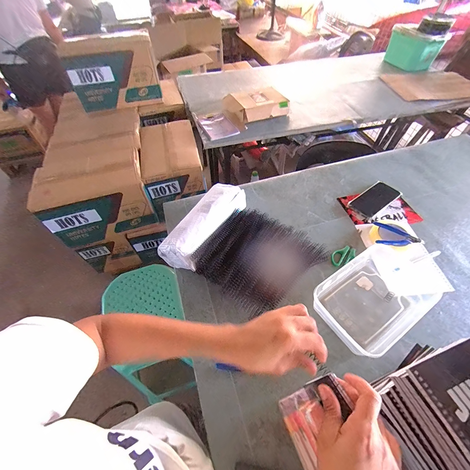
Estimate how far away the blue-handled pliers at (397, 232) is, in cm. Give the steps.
Edges: (372, 222), (421, 241)
Real size across the view: about 13.8 cm
Size in the image = sqrt((421 - 372)^2 + (241 - 222)^2) = 53 px
Focal length: about 230 px
Depth = focal length * real size / size in the image = 230 * 13.8 / 53 = 59.9 cm
